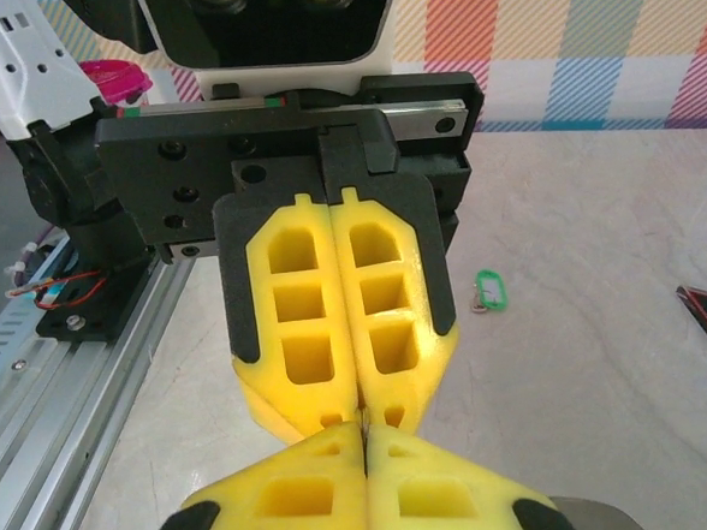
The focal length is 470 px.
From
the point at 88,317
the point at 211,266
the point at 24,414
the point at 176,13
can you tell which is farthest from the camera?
the point at 211,266

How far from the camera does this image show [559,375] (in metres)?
0.34

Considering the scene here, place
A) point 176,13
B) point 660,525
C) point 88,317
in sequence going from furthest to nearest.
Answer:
point 88,317 > point 660,525 > point 176,13

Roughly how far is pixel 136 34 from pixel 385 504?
202 millimetres

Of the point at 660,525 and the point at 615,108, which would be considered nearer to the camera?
the point at 660,525

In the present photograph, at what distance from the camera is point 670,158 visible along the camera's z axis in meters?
0.56

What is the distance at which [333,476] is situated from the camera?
7.0 cm

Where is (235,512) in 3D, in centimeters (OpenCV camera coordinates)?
(-1.6, 3.3, 6.2)

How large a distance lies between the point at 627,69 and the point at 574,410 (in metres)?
0.52

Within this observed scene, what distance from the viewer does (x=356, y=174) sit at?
0.12m

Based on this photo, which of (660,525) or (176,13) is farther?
(660,525)

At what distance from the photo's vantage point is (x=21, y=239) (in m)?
0.49

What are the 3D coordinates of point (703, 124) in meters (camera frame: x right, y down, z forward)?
(0.508, -0.204, 0.676)

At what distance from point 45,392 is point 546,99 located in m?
0.67

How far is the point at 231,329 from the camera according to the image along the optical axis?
98mm

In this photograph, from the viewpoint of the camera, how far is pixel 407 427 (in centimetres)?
9.9

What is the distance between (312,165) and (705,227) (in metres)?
0.49

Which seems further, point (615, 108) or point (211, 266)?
point (615, 108)

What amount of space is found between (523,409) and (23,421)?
35.4cm

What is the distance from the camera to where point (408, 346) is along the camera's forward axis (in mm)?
107

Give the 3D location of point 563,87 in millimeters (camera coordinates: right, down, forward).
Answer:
(288, -244, 646)

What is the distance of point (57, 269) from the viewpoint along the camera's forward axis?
0.46 m

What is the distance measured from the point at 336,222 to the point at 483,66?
61.0 centimetres
